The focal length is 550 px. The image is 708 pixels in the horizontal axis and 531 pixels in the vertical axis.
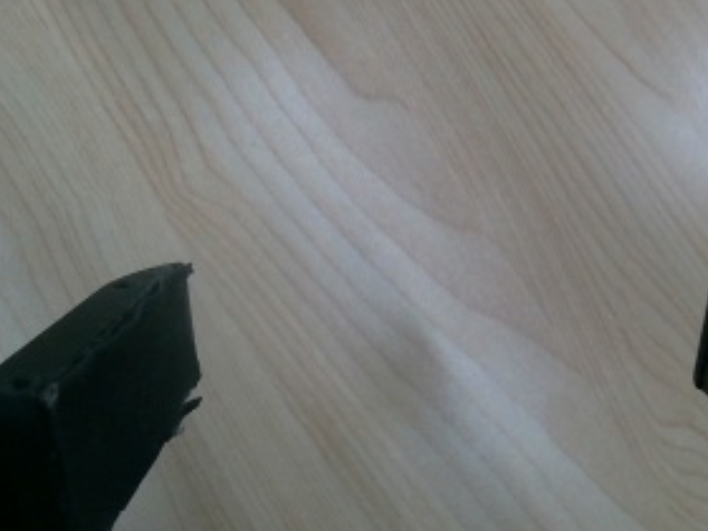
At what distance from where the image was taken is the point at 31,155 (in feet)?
0.54

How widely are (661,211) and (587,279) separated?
4.1cm

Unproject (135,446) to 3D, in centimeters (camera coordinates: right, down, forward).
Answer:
(-3.0, 2.5, 7.8)

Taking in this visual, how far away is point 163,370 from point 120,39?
0.427ft

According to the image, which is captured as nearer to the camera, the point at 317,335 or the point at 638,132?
the point at 317,335

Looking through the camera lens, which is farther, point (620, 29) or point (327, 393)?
point (620, 29)

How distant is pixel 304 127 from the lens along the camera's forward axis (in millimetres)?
178

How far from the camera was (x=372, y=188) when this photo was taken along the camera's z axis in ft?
0.59

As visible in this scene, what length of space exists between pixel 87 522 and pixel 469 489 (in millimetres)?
129

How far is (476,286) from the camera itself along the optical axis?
7.05 inches

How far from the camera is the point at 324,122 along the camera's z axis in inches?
7.06

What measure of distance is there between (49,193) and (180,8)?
70mm

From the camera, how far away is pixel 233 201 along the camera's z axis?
0.17 metres

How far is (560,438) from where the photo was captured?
0.18 meters

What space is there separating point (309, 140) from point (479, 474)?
0.389 ft

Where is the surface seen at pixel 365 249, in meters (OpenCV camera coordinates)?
(0.004, -0.005, 0.176)

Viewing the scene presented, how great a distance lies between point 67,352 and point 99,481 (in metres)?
0.02

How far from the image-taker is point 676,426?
0.18 m

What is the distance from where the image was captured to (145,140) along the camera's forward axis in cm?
17.1

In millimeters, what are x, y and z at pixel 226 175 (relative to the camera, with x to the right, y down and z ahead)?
(-39, -28, 173)

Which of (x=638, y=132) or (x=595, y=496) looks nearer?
(x=595, y=496)
